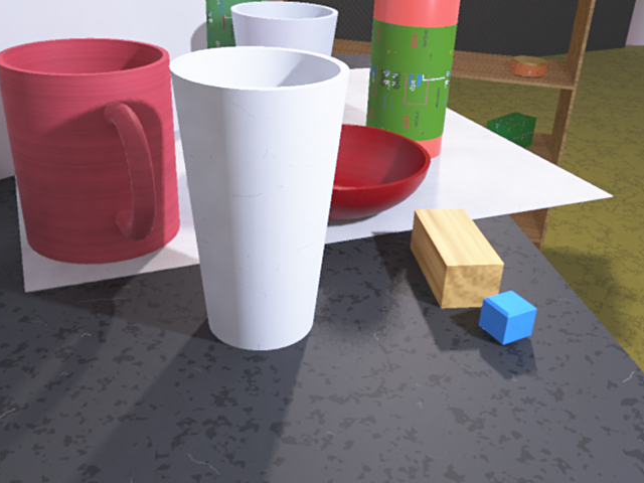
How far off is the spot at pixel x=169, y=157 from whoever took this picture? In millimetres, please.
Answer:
352 mm
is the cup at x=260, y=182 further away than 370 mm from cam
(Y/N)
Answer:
N
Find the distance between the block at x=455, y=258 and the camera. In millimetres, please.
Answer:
317 mm
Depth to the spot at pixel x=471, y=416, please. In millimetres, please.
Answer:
256 mm
